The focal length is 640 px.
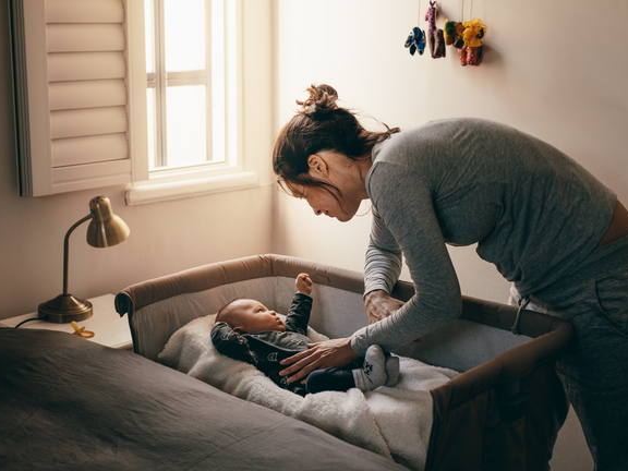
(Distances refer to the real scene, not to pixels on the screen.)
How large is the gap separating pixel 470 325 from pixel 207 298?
76 centimetres

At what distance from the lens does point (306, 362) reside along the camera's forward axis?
1.56 metres

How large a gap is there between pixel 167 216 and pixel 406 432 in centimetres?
156

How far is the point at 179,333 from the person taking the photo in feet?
5.80

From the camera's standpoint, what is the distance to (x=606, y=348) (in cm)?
139

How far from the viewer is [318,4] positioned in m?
2.65

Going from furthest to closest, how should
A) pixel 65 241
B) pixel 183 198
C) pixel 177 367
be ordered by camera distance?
pixel 183 198 > pixel 65 241 > pixel 177 367

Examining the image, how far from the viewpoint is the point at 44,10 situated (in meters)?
2.00

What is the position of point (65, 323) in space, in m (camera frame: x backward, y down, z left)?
(-2.08, 0.29, 0.82)

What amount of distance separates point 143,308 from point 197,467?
0.68m

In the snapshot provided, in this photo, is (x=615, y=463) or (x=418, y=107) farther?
(x=418, y=107)

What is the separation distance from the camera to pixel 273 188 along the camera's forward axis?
2.98 m

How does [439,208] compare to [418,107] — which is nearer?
[439,208]

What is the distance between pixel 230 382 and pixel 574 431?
4.04ft

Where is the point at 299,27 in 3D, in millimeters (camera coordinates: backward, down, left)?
(-2742, -888, 63)

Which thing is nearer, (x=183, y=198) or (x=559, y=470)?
(x=559, y=470)

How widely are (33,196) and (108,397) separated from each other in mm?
1038

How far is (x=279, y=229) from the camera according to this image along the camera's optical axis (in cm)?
302

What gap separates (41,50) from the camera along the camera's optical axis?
202 cm

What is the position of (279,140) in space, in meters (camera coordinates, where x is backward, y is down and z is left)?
(-1.46, -0.22, 0.08)

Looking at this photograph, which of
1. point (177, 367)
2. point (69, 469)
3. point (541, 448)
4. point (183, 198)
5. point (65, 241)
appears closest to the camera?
point (69, 469)

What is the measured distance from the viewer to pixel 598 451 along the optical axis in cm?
145

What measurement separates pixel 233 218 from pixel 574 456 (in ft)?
5.31
